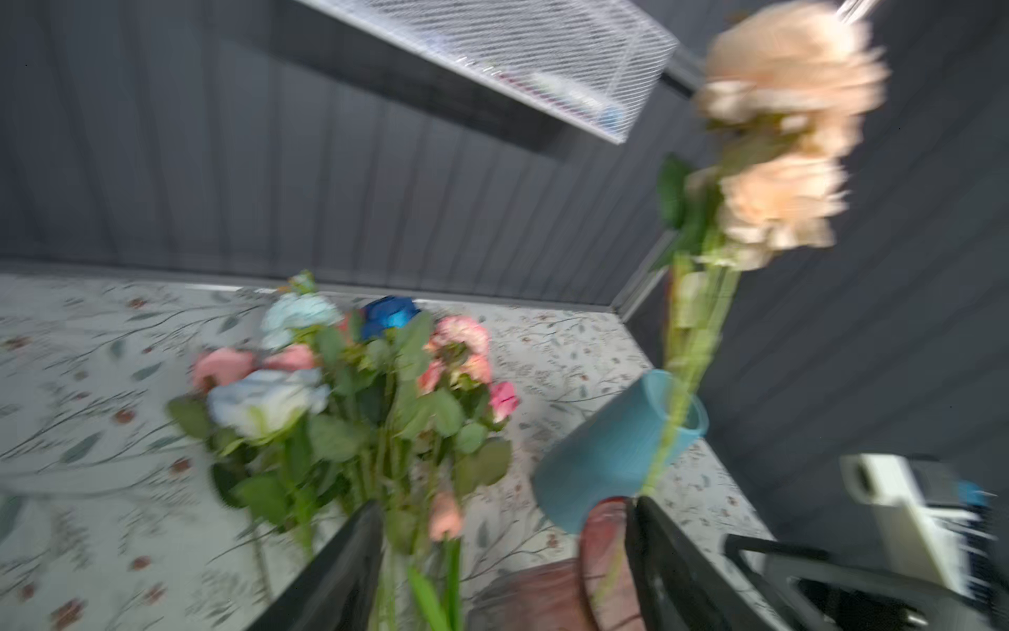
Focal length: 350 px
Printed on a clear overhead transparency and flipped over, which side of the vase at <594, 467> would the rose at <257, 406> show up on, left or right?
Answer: right
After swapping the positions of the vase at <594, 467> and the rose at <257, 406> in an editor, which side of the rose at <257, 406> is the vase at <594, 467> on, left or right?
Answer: left
